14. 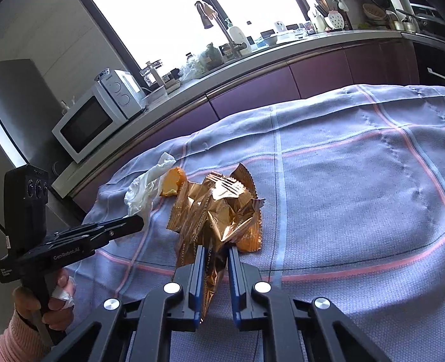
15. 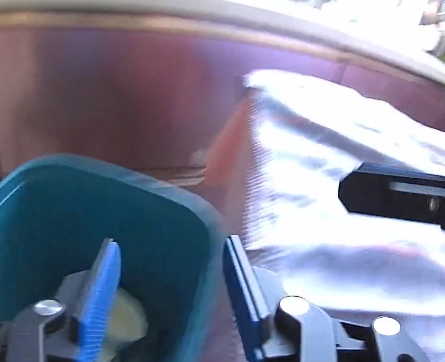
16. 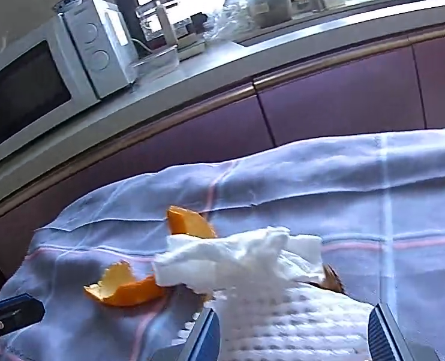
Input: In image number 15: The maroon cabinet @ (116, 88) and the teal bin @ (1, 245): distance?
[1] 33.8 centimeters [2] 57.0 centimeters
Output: [1] 33.8 centimeters
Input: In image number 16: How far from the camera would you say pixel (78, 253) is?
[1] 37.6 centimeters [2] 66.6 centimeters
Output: [1] 37.6 centimeters
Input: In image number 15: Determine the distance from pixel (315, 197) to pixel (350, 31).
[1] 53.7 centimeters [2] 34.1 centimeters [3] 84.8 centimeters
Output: [1] 53.7 centimeters
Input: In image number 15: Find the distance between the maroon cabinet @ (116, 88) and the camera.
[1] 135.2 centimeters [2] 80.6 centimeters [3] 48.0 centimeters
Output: [3] 48.0 centimeters
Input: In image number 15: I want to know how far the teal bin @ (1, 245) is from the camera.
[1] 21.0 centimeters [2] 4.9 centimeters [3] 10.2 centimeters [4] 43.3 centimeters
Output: [1] 21.0 centimeters
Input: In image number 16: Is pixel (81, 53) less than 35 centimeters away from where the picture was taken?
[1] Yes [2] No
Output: [2] No
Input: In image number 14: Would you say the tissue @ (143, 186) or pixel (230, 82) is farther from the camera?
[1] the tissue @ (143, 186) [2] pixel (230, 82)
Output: [2] pixel (230, 82)
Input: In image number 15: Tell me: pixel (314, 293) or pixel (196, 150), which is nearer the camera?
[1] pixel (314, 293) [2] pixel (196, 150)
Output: [1] pixel (314, 293)
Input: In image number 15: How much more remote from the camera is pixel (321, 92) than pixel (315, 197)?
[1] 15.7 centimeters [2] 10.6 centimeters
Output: [1] 15.7 centimeters
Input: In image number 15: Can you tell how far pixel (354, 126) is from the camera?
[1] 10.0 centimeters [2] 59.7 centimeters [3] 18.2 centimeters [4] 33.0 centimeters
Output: [4] 33.0 centimeters
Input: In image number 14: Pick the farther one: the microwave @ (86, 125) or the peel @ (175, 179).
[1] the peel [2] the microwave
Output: [2] the microwave
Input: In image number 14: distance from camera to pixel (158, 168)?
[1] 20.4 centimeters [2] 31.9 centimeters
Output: [1] 20.4 centimeters
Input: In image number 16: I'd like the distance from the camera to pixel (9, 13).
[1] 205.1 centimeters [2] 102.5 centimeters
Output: [2] 102.5 centimeters
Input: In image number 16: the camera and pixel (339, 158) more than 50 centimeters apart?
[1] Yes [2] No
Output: [2] No
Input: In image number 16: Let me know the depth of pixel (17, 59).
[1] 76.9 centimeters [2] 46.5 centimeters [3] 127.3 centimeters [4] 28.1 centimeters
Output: [1] 76.9 centimeters
